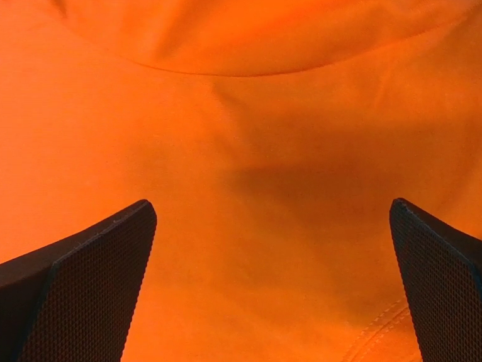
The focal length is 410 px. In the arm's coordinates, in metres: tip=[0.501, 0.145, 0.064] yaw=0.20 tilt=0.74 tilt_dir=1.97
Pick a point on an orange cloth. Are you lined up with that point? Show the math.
Orange cloth: at (248, 75)
Spot straight below the gripper: (293, 185)
Offset right in the image ≈ -0.020 m
Offset up in the image ≈ 0.051 m
Image right, in the arm's axes = (cos(yaw), sin(yaw)) = (cos(0.20), sin(0.20)) = (0.980, 0.199)
Image up, in the arm's axes = (-sin(yaw), cos(yaw)) = (-0.199, 0.980)
Move = offset right × image right + offset up × image up = -0.020 × (0.980, 0.199) + 0.051 × (-0.199, 0.980) = (-0.030, 0.046) m
Goal = tip + move = (0.501, 0.145) + (-0.030, 0.046) = (0.471, 0.191) m
Distance to move = √((-0.030)² + 0.046²) = 0.055 m
Lined up (within 0.02 m)? 0.055 ≥ 0.02, so no
